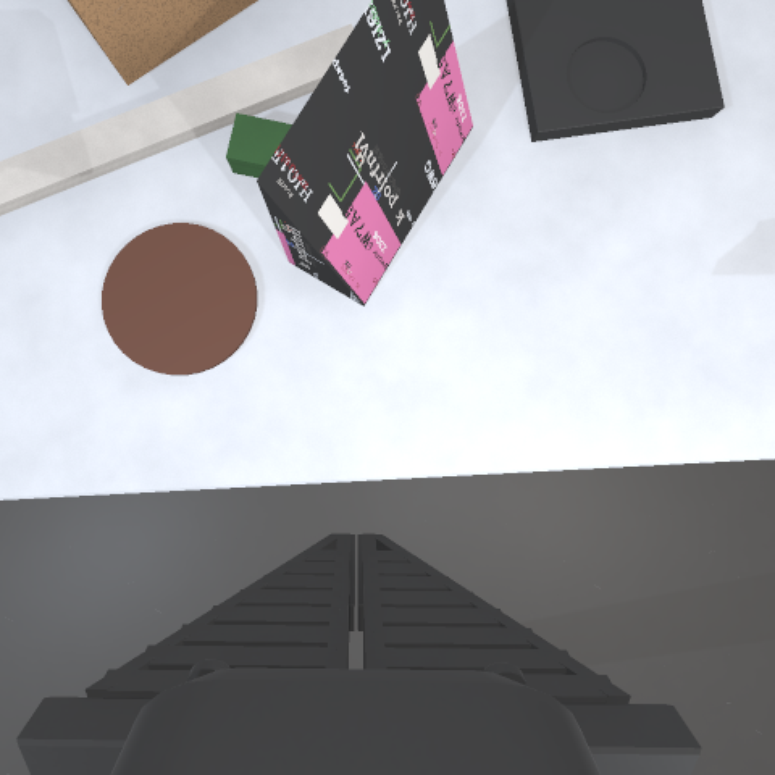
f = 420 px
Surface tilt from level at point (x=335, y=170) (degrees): 59
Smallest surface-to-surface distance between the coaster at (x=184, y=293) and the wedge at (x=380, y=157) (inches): 1.0
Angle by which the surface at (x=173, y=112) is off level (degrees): 0
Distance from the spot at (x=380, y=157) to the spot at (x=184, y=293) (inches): 5.7
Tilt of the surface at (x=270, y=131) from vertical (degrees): 90
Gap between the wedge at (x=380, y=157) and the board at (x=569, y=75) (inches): 1.4
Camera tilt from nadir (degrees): 6
